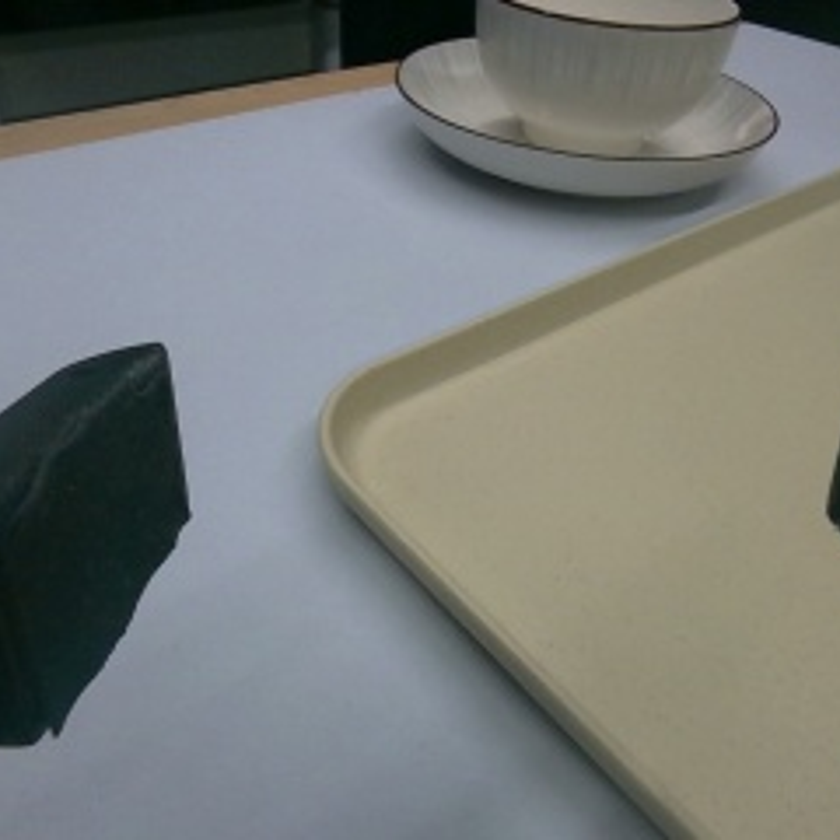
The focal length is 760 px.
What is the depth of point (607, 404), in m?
0.223
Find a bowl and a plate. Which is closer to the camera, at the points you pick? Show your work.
Bowl: pixel (600, 68), depth ≈ 29.9 cm
Plate: pixel (694, 138), depth ≈ 38.6 cm
Compare the depths: 29.9 < 38.6
Closer to the camera: bowl
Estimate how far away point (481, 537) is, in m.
0.179
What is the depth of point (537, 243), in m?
0.304
